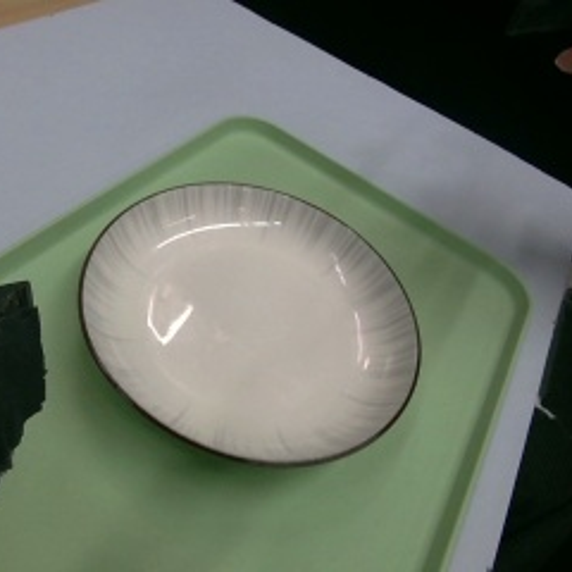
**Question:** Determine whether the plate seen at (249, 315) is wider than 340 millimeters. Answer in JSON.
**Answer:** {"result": false}

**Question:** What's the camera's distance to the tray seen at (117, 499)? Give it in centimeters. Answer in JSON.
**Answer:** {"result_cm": 22.5}

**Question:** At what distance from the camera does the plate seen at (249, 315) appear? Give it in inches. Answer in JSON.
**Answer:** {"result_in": 11.7}

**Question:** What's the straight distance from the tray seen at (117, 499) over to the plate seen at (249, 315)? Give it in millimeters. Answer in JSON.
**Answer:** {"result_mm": 120}

